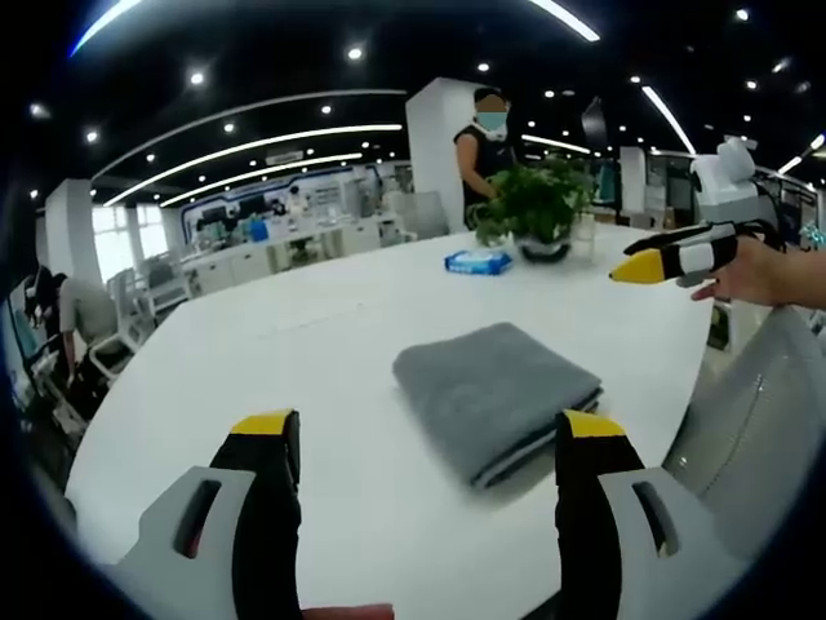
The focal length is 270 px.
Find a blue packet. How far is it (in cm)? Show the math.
Position in the image: (469, 261)
Opposite edges: (444, 262), (511, 262)
Apparent span = 511 − 444 = 67 px
Actual span ≈ 18.7 cm
Depth = focal length × actual span ÷ apparent span = 270 × 18.7 ÷ 67 = 75.4 cm
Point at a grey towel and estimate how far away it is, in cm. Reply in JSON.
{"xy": [485, 390], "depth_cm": 24.6}
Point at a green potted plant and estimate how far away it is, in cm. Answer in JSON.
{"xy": [537, 206], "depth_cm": 65.8}
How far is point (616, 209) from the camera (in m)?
1.55
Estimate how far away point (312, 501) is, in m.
0.17
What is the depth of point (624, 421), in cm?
20.8
